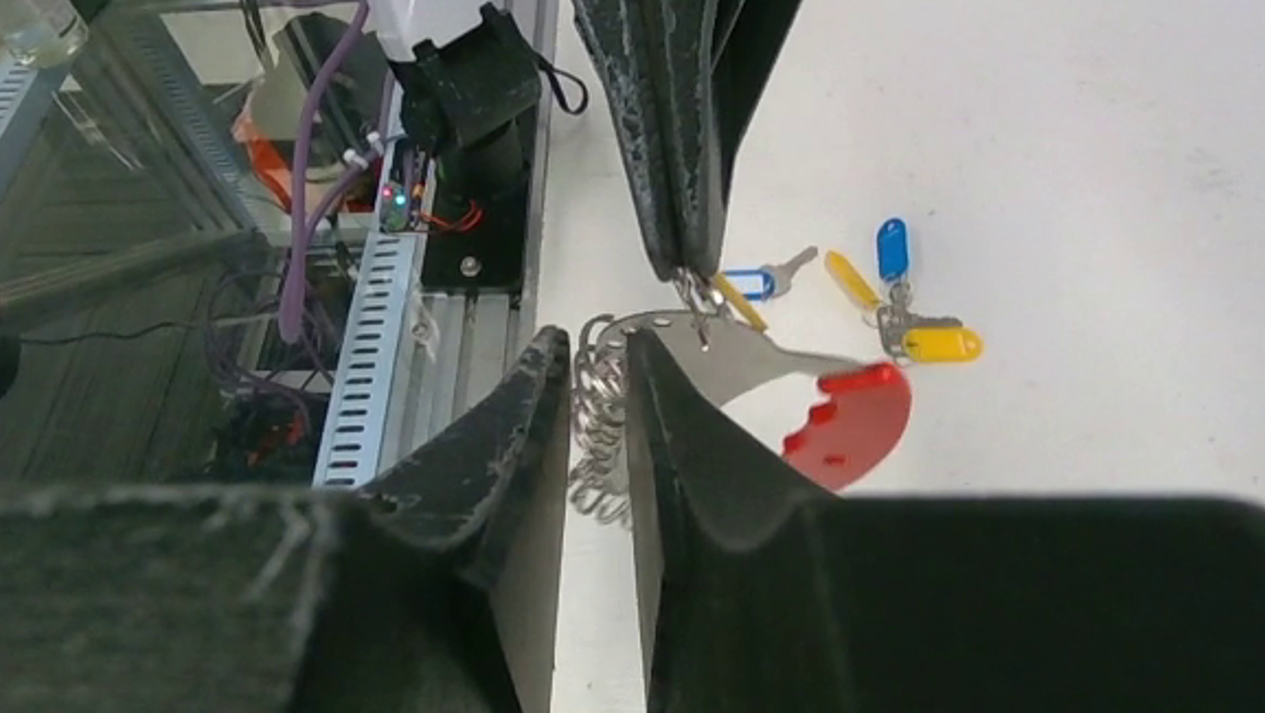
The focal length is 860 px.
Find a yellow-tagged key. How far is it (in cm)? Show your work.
Location: (926, 343)
Edge pixels: (904, 344), (981, 344)
Size in the image = 981 - 904 = 77 px
True size ≈ 4.7 cm
Distance = focal length · true size / size in the image = 860 · 4.7 / 77 = 52.5 cm
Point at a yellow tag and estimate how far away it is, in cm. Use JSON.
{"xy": [838, 266], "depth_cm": 56.4}
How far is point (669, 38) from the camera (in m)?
0.143
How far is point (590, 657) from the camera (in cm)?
44.1
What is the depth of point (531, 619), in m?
0.079
